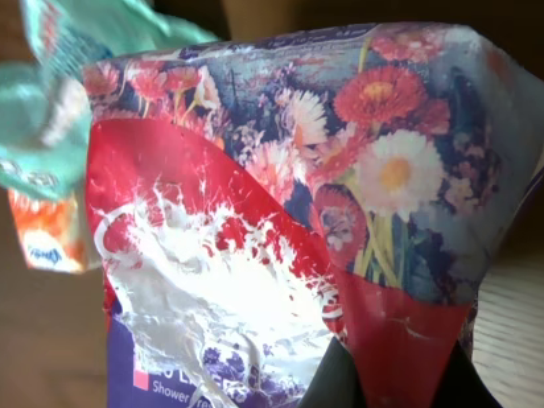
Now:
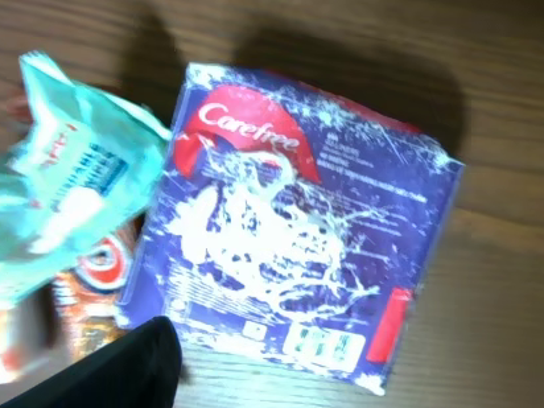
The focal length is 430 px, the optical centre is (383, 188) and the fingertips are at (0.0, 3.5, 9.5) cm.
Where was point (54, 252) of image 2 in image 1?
[60, 147]
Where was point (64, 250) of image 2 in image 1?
[68, 144]
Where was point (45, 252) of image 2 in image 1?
[52, 145]
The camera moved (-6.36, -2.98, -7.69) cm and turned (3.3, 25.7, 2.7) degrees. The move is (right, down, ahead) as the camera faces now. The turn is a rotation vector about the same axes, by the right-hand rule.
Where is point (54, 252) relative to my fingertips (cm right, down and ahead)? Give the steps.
In image 1: (60, 147)
Lens distortion: small
Corrected for the turn = (60, 147) rotated by (-3.3, -25.7, -2.7) degrees = (-446, 185)
Disparity in x = -446 - 54 = -500 px
Pixels from centre = -446 - 383 = -829 px
Depth = (focal length · move right - pixels from centre · move ahead) / disparity = (430 · (-6.36) - (-829) · (-7.69)) / (-500) = (-2734.8 - 6375.01) / (-500) = -9109.81 / (-500) = 18.2 cm
Right of the camera ≈ -14.1 cm
Down from the camera ≈ 2.8 cm
Offset = (right, down, depth) - fingertips = (-14.1, 2.8, 18.2) - (0.0, 3.5, 9.5) = (-14.1, -0.7, 8.7) cm
Between the fingers? no
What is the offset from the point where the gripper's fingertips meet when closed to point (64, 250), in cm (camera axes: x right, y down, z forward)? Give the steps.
In image 1: (68, 144)
Lens distortion: small
Corrected for the turn = (68, 144) rotated by (-3.3, -25.7, -2.7) degrees = (-422, 179)
Disparity in x = -422 - 64 = -486 px
Pixels from centre = -422 - 383 = -805 px
Depth = (focal length · move right - pixels from centre · move ahead) / disparity = (430 · (-6.36) - (-805) · (-7.69)) / (-486) = (-2734.8 - 6190.45) / (-486) = -8925.25 / (-486) = 18.4 cm
Right of the camera ≈ -13.8 cm
Down from the camera ≈ 2.7 cm
Offset = (right, down, depth) - fingertips = (-13.8, 2.7, 18.4) - (0.0, 3.5, 9.5) = (-13.8, -0.8, 8.9) cm
Between the fingers? no
